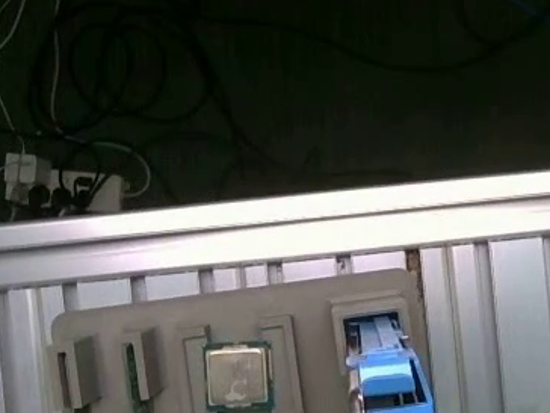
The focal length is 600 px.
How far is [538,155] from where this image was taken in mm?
1113

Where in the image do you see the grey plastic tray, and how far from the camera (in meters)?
[312,303], 0.332 meters

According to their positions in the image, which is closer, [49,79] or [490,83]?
[490,83]

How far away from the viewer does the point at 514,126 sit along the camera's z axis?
112.0 cm

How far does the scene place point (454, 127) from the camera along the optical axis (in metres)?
1.133

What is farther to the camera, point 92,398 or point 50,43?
point 50,43

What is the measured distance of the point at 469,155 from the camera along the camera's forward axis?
1.129m

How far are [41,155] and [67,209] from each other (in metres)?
0.131

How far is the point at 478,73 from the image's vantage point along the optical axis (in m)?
1.130

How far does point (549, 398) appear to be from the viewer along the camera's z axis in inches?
12.56

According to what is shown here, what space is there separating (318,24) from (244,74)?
0.567 ft

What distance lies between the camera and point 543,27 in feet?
3.663

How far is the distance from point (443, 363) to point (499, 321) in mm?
40

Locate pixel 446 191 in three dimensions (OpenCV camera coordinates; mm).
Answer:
(98, -9, 332)

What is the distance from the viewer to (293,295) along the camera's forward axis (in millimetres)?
334

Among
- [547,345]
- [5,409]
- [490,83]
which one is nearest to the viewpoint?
[547,345]

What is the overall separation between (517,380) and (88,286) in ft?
0.824

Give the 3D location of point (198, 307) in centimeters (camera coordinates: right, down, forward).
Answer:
(-4.1, 5.7, 33.9)
